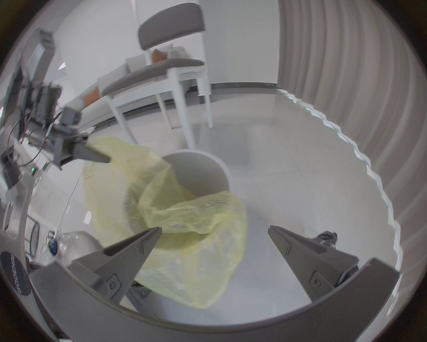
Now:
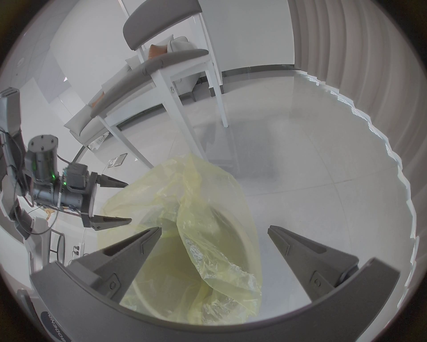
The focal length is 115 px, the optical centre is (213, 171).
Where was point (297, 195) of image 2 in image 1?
[267, 177]
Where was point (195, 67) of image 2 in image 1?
[191, 74]
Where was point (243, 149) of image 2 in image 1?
[223, 144]
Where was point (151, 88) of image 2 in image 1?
[160, 80]
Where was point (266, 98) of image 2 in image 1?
[248, 108]
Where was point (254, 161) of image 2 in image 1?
[232, 152]
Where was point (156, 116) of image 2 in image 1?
[149, 114]
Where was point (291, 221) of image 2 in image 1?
[263, 196]
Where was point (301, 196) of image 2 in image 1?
[271, 178]
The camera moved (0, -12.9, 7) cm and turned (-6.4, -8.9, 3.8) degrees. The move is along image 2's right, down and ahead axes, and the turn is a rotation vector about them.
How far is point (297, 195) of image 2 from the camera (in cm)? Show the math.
In image 1: (267, 177)
Lens distortion: too large to triangulate
Depth by eye ≈ 36.2 cm
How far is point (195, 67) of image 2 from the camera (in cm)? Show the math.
In image 1: (191, 74)
Lens distortion: too large to triangulate
Depth by eye ≈ 41.0 cm
